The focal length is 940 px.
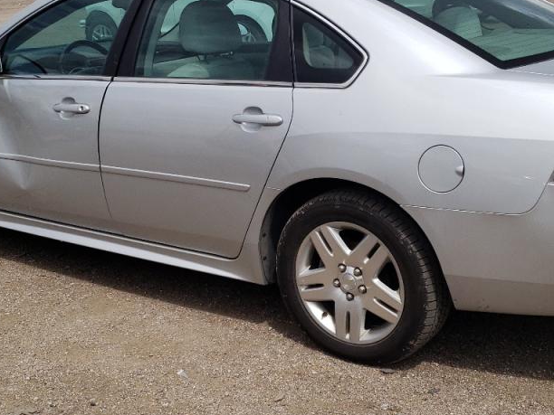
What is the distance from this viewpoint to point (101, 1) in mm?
4545

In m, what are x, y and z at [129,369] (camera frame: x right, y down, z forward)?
(-0.59, 0.65, 3.85)

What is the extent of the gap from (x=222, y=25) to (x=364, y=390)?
1.69 metres

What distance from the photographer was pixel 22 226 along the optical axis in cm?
492

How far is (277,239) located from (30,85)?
1.57 metres

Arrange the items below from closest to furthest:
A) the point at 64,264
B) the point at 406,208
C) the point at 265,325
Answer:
the point at 406,208 → the point at 265,325 → the point at 64,264

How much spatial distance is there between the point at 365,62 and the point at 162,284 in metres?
1.78

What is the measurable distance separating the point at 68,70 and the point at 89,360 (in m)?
1.48

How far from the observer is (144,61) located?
429cm

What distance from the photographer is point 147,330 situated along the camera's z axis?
4.22m

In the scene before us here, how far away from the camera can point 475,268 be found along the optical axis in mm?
3387

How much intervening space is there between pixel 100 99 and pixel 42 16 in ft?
2.38

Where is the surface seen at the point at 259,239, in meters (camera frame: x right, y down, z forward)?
(-0.07, 0.13, 3.95)

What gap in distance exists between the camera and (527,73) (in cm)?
339

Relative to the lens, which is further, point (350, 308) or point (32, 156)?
point (32, 156)

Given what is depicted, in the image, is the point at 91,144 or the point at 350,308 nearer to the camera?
the point at 350,308

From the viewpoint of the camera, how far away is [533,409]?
3.41 metres

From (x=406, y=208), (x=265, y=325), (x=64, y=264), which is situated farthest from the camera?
(x=64, y=264)

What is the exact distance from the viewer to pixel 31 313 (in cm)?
447

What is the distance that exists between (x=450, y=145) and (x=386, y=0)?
0.78 m

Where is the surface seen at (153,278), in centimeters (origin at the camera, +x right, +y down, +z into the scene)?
(-63, 37, 487)

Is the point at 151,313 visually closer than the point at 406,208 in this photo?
No

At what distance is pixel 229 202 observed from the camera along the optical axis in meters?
3.97
